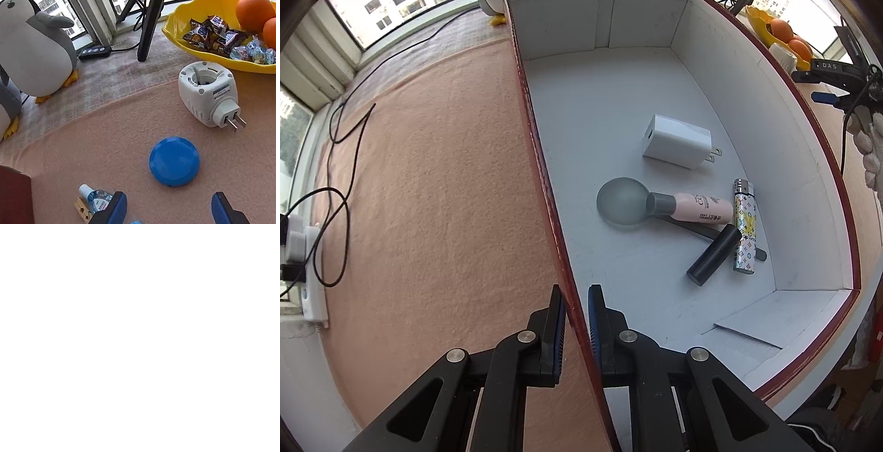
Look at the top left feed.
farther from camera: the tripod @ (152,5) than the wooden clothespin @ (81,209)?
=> yes
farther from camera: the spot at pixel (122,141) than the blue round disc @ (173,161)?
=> yes
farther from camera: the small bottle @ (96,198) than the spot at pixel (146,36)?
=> no
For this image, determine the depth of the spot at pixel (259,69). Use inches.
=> approximately 5.9 inches
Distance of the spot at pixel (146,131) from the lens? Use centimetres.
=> approximately 20.1 centimetres
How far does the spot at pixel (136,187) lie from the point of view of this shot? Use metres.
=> approximately 0.170 metres
